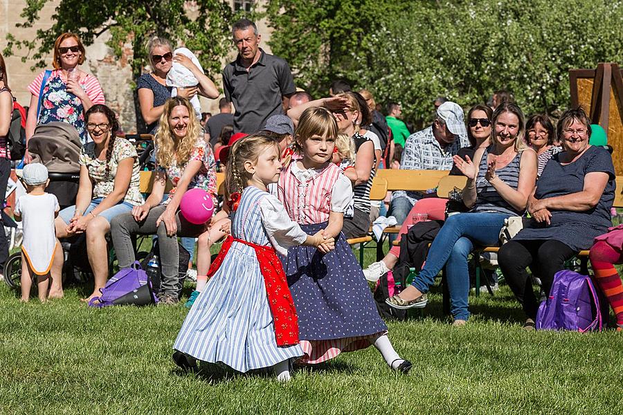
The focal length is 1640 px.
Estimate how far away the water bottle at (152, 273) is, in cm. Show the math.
Endpoints: (151, 254), (155, 292)
True size ≈ 34.6 cm
Size in pixels = √((155 − 151)² + (292 − 254)²) = 38 px
Depth = focal length × true size ÷ size in pixels = 1640 × 34.6 ÷ 38 = 1493.3 cm
